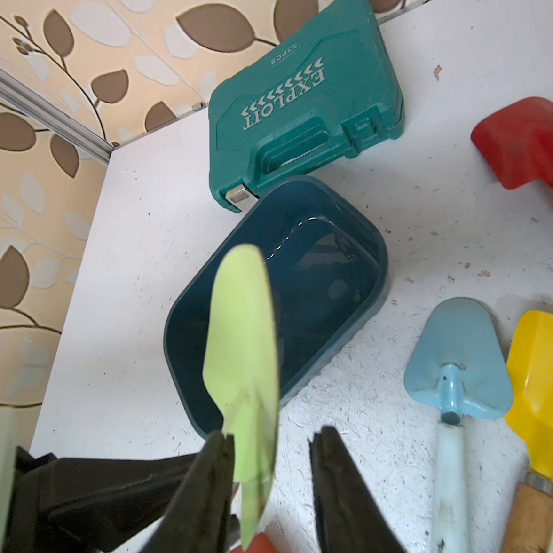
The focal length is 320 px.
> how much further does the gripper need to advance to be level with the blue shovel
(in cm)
11.9 cm
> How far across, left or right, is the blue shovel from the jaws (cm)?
Right: 14.3 cm
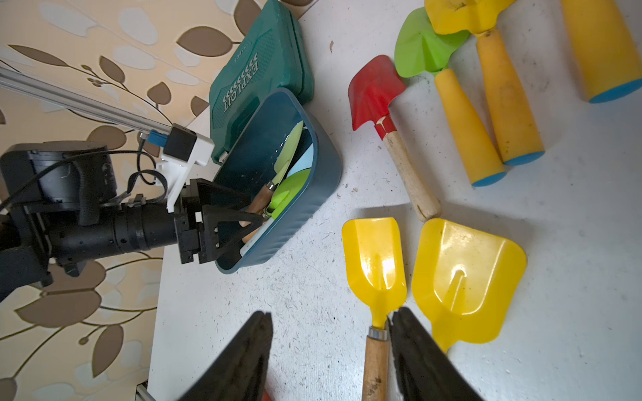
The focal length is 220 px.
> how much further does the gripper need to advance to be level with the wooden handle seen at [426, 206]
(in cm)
11.5 cm
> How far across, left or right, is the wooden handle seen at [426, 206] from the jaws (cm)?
Right: 8.9 cm
